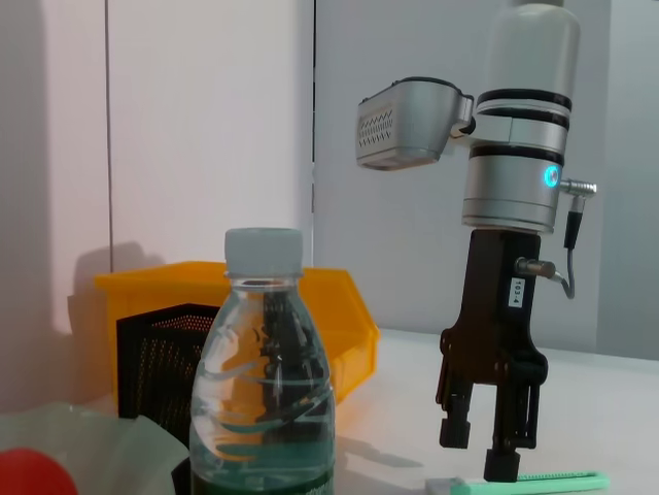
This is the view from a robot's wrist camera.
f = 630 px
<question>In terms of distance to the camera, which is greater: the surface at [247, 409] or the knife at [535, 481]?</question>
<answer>The knife at [535, 481] is deeper.</answer>
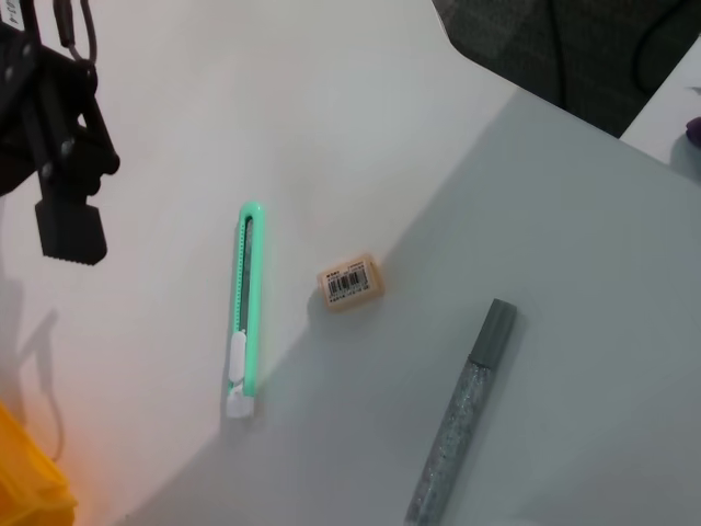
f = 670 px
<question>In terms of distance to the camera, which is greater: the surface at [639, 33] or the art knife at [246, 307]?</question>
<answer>The surface at [639, 33] is deeper.</answer>
